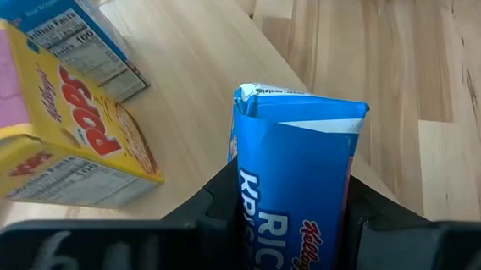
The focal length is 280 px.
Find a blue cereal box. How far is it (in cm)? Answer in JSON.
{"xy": [296, 127], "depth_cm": 6.2}
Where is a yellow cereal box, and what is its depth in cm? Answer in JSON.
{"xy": [69, 157], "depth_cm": 11.5}
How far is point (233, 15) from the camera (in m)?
0.253
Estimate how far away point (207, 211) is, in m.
0.061
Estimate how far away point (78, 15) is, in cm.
15.8
